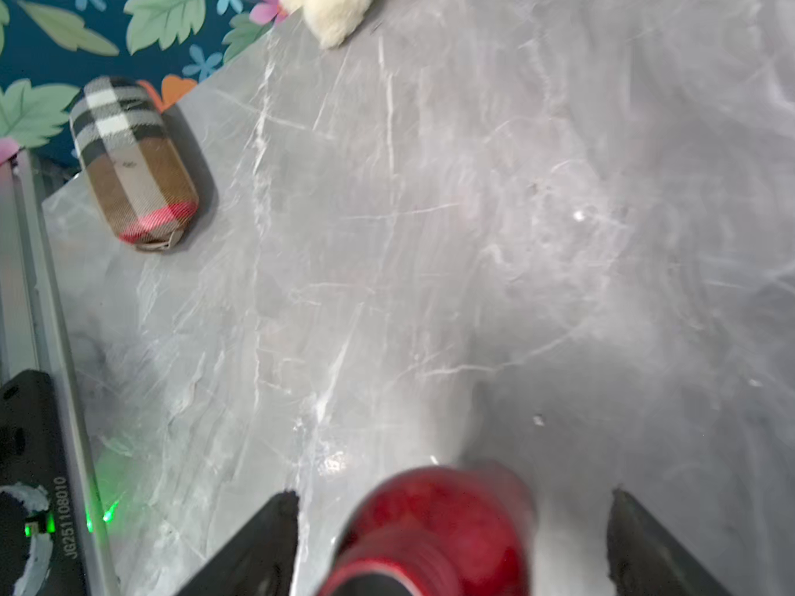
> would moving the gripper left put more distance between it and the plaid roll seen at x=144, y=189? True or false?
False.
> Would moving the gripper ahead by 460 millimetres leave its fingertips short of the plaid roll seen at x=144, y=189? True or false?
False.
